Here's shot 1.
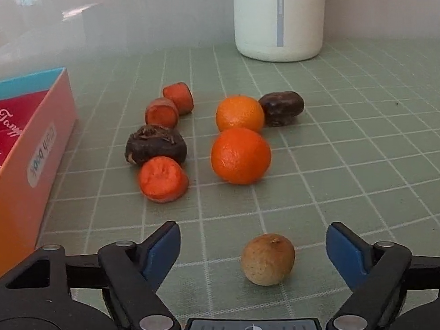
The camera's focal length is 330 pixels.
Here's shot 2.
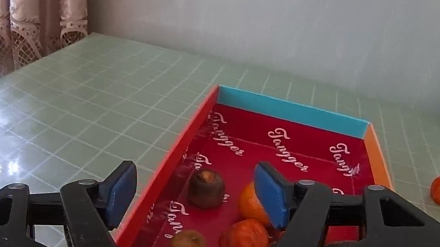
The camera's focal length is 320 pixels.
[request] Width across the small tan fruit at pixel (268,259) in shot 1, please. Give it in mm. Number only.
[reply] 26
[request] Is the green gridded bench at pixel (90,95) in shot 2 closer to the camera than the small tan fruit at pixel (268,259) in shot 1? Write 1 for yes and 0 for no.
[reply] 0
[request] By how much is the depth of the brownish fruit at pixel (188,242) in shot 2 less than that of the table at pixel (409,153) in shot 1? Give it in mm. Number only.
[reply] 68
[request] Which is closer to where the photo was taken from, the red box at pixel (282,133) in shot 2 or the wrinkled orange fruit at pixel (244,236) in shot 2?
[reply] wrinkled orange fruit
